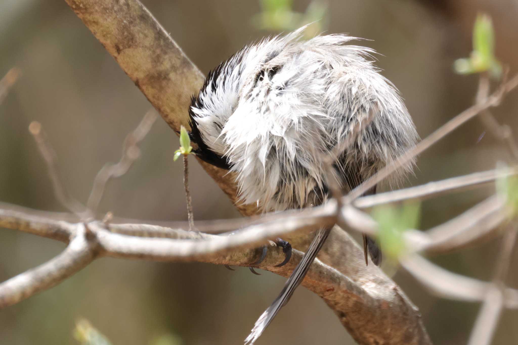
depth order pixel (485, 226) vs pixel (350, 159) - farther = pixel (350, 159)
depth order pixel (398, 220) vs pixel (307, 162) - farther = pixel (307, 162)
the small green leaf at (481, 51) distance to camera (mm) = 220
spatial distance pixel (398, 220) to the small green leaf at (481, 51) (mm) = 67
